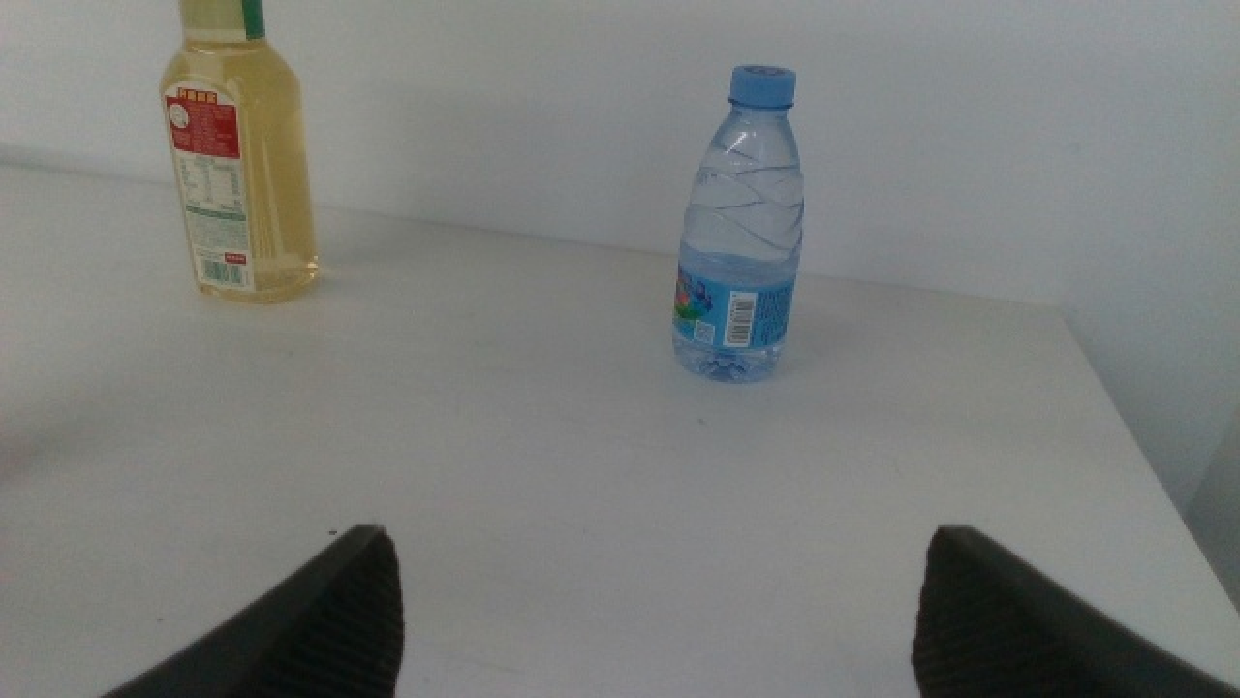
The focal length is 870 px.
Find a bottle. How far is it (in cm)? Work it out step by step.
Position in the image: (743, 214)
Edge pixels: (720, 378), (768, 66)
Apparent size = sqrt((768 - 720)^2 + (378 - 66)^2) = 316 px
Real size ≈ 16.7 cm
Distance from the camera = focal length * real size / apparent size = 870 * 16.7 / 316 = 46.0 cm
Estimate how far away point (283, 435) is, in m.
0.422
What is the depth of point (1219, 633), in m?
0.347
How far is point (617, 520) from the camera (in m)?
0.386
